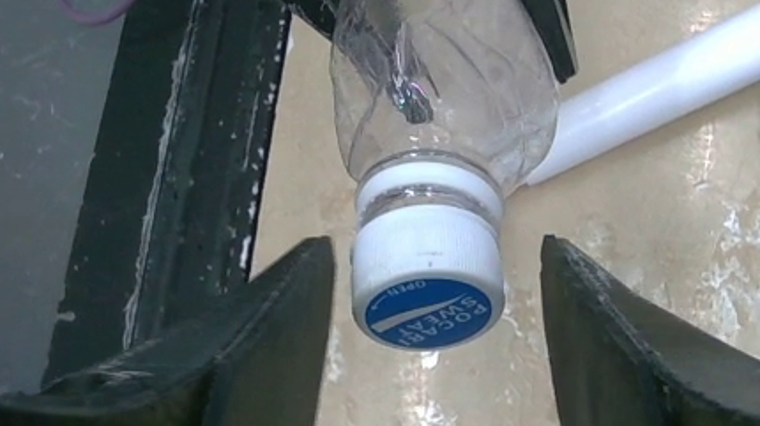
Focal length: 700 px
[request] Which is the wider of the two in real life, the cap at (430, 292) or the bottle?
(A) the bottle (B) the cap
[reply] A
[request] As the camera sees it, how much left or right, up or down, and forward or back does the bottle at (446, 87) need to travel to get to the cap at (430, 292)?
(A) left by 0.1 inches, then up by 1.6 inches, then back by 1.0 inches (B) left by 0.1 inches, then down by 1.6 inches, then back by 1.0 inches
[reply] B
